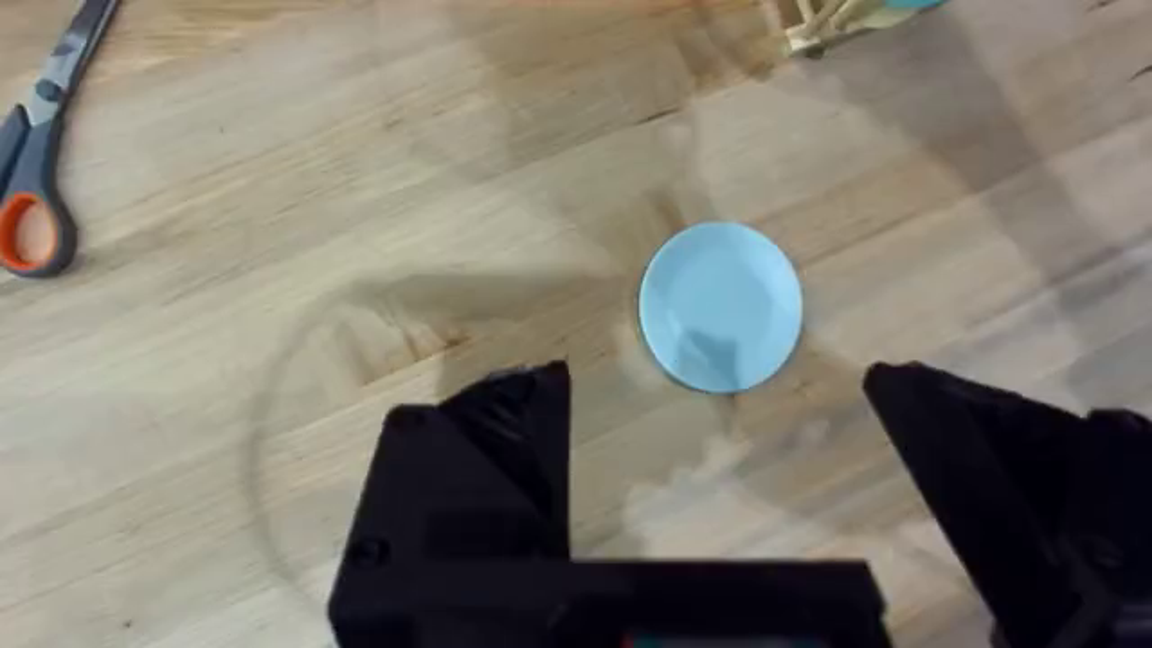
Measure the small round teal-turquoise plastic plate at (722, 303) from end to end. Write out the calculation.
True size ~ 11.4 cm
Edges: (720, 224), (720, 393)
Apparent size = 393 - 224 = 169 px
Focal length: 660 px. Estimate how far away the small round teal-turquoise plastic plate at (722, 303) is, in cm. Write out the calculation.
Distance from the camera = focal length * true size / apparent size = 660 * 11.4 / 169 = 44.5 cm
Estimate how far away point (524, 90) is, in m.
0.433
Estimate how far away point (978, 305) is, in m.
0.478
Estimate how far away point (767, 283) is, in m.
0.447
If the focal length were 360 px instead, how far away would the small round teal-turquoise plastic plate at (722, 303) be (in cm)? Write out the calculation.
Distance from the camera = focal length * true size / apparent size = 360 * 11.4 / 169 = 24.3 cm
